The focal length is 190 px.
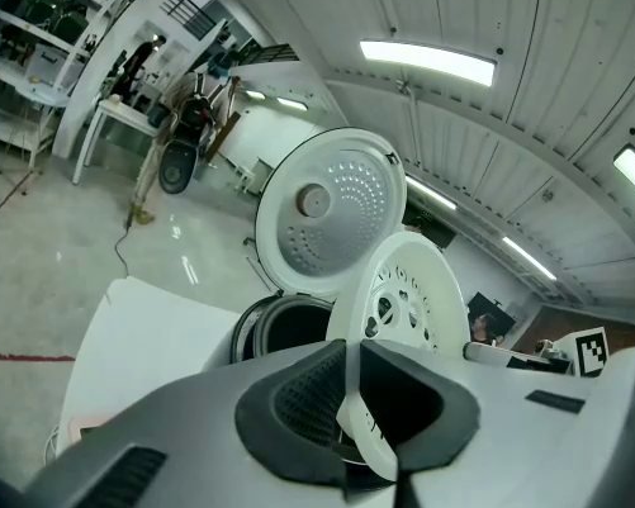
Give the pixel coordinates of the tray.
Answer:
(407, 294)

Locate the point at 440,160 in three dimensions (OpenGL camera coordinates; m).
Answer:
(2.021, 1.598, -2.584)

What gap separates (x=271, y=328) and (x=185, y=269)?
5.617 feet

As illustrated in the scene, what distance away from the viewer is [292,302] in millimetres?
266

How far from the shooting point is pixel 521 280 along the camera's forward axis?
2988 mm

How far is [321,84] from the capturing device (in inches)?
98.16

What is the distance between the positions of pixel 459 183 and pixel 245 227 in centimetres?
373.9

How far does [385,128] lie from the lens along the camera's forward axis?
2914 millimetres

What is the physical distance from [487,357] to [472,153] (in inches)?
116.20

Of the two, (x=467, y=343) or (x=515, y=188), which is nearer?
(x=467, y=343)

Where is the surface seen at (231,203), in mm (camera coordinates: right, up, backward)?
(-1508, 860, -3202)

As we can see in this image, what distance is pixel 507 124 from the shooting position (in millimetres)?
1061

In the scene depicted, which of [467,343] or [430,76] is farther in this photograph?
[430,76]

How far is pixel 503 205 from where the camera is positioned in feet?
7.092

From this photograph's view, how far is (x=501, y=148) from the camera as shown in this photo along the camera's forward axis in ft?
4.567

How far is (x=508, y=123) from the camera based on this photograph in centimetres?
105.1

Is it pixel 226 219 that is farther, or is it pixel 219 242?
pixel 226 219

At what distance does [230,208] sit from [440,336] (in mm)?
3380
